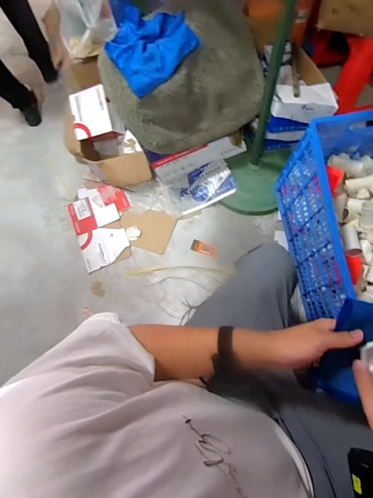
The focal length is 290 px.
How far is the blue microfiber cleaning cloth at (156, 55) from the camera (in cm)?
102.2
